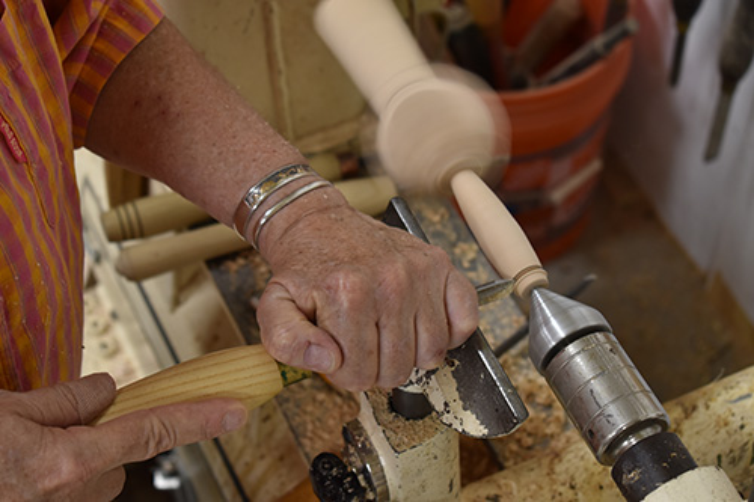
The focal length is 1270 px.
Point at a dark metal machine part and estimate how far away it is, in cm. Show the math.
Pixel: (471, 364)
Opposite edges: (392, 201), (504, 433)
Size in pixels = √((504 − 392)² + (433 − 201)²) = 258 px
Actual size ≈ 19.7 cm
Depth = focal length × actual size / size in pixels = 1270 × 19.7 / 258 = 97.0 cm
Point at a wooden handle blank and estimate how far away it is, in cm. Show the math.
Pixel: (229, 240)
Opposite edges: (115, 267), (392, 186)
Size in pixels = √((392 − 115)² + (267 − 186)²) = 289 px
Actual size ≈ 30.9 cm
Depth = focal length × actual size / size in pixels = 1270 × 30.9 / 289 = 135.8 cm
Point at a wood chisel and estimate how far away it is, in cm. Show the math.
Pixel: (231, 374)
Opposite edges: (92, 422), (511, 290)
Size in pixels = √((511 − 92)² + (422 − 290)²) = 439 px
Actual size ≈ 33.2 cm
Depth = focal length × actual size / size in pixels = 1270 × 33.2 / 439 = 96.0 cm
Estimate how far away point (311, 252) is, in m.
1.018
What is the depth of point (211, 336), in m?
1.422
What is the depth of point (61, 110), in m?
1.080
